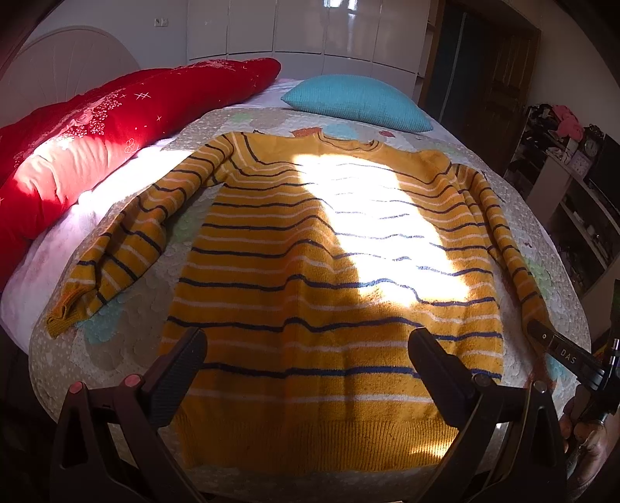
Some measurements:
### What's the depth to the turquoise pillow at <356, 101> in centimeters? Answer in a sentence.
Its depth is about 53.9 cm.

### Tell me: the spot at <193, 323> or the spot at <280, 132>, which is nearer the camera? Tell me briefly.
Looks like the spot at <193, 323>.

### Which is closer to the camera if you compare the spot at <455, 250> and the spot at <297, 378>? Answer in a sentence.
The spot at <297, 378> is closer to the camera.

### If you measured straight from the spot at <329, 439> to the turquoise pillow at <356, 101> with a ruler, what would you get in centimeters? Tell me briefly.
Around 69.9 cm, point to point.

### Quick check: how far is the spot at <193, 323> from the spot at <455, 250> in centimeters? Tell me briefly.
Around 29.7 cm, point to point.

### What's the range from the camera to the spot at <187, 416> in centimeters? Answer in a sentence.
It's 12.1 cm away.

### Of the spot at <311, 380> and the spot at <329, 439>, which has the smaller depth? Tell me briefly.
Looks like the spot at <329, 439>.

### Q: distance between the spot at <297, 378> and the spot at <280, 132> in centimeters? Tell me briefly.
50.5 cm or so.

